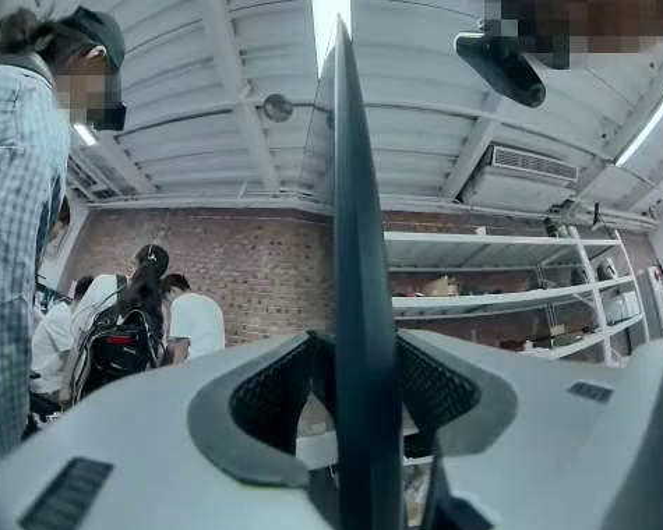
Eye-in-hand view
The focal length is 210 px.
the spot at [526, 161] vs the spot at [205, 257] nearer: The spot at [526, 161]
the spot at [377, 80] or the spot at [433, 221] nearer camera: The spot at [377, 80]
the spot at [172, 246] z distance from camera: 2.2m
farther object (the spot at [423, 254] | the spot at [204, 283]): The spot at [204, 283]
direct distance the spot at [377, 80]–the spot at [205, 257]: 2.3m
